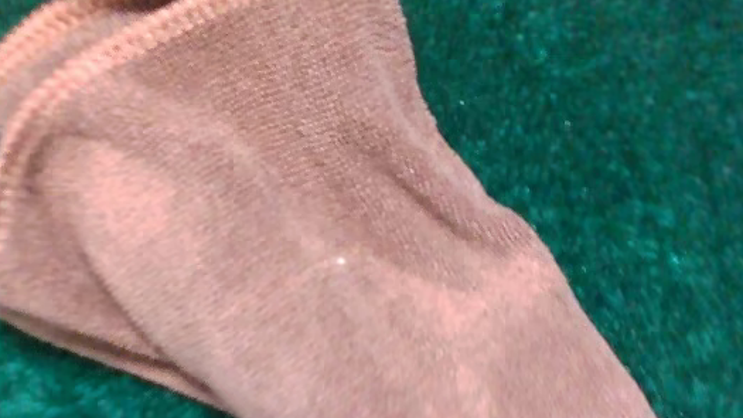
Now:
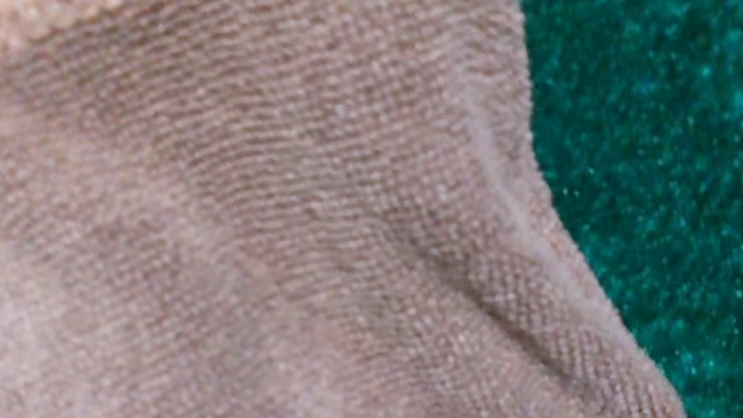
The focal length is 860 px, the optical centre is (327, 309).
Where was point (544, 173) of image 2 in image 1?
[434, 108]
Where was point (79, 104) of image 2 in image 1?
[173, 82]
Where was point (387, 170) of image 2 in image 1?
[336, 102]
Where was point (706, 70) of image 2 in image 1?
[520, 36]
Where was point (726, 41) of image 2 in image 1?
[528, 18]
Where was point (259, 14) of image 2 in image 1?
[265, 26]
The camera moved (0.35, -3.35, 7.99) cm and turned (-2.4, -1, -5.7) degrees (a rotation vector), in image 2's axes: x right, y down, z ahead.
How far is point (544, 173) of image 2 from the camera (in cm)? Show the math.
Match in image 1: (434, 108)
Lens distortion: small
With the camera's turn undone = (434, 108) rotated by (2.4, 1, 5.7) degrees = (472, 82)
Disparity in y = 82 − 173 = -91 px
Pixels from centre = 82 − 309 = -227 px
Depth = (focal length × move down − pixels from centre × move ahead) / disparity = (860 × (-3.35) − (-227) × 7.99) / (-91) = (-2881 − (-1813.73)) / (-91) = -1067.27 / (-91) = 11.7 cm
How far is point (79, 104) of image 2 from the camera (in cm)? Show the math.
Match in image 1: (173, 82)
Lens distortion: small
With the camera's turn undone = (173, 82) rotated by (2.4, 1, 5.7) degrees = (212, 30)
Disparity in x = 212 − 79 = 133 px
Pixels from centre = 212 − 327 = -115 px
Depth = (focal length × move right − pixels from centre × move ahead) / disparity = (860 × 0.35 − (-115) × 7.99) / 133 = (301 − (-918.85)) / 133 = 1219.85 / 133 = 9.2 cm
